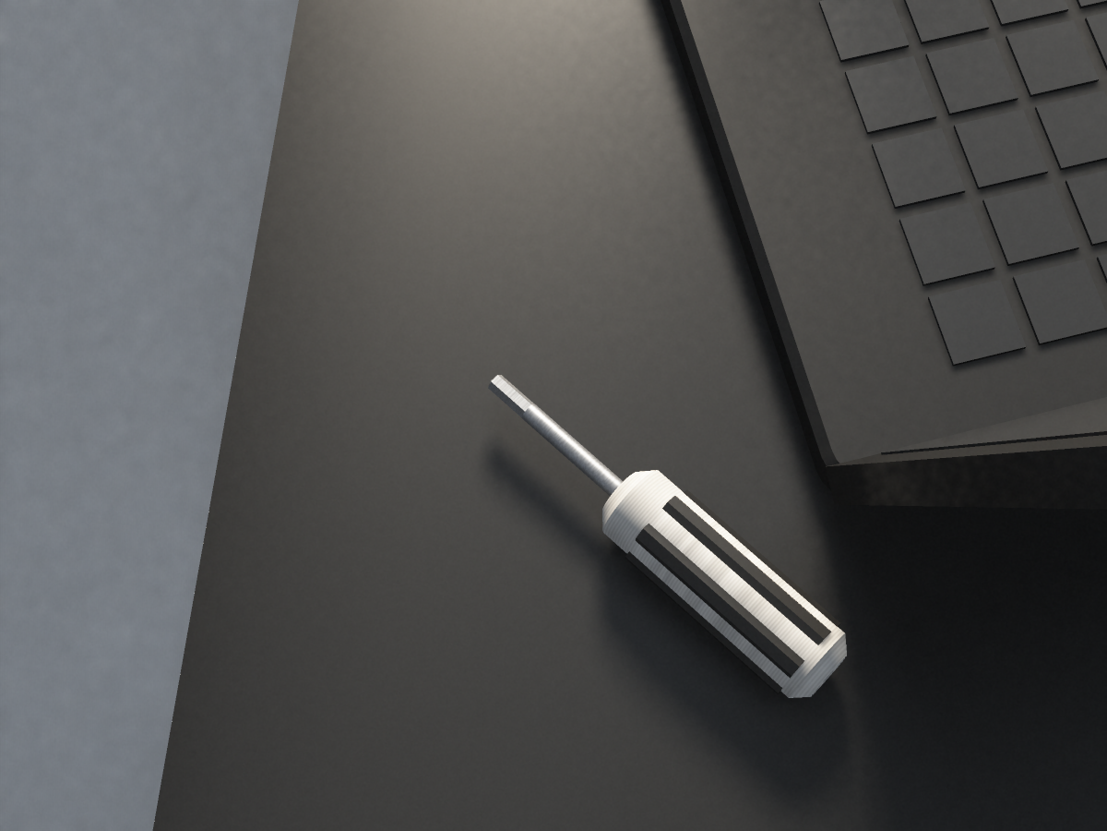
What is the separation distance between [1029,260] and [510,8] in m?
0.133

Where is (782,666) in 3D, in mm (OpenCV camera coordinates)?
(44, 48, 332)

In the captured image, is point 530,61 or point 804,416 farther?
point 530,61

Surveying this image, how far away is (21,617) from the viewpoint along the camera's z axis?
24.7 cm

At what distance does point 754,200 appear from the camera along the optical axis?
37.3 centimetres

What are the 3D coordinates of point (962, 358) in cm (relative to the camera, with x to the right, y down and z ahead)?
(8.5, -1.2, 35.8)

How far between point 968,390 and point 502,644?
0.359 ft

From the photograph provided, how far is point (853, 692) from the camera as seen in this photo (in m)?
0.346

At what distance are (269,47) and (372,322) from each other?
65mm

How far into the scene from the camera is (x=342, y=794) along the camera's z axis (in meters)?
0.339

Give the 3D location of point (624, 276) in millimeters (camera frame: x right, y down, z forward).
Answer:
(16, -31, 379)

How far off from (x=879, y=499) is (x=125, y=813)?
0.491 feet

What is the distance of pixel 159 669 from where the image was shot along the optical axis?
0.330 metres

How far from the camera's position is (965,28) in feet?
1.271

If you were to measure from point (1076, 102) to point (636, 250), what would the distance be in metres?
0.102

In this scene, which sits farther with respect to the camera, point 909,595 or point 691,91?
point 691,91

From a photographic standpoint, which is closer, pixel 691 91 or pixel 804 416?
pixel 804 416

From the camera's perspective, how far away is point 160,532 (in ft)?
1.054

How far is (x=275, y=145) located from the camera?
391 mm

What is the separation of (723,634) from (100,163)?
5.96 inches

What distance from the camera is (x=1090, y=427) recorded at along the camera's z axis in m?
0.251
